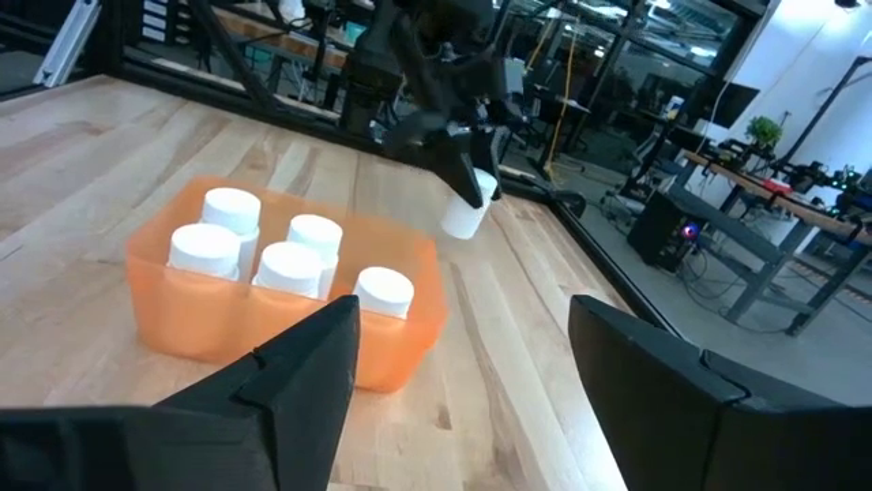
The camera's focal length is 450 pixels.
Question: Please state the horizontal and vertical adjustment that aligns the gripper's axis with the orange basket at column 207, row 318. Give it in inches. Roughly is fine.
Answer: left by 5; down by 3

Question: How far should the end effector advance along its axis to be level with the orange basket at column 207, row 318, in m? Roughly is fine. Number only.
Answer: 0.12

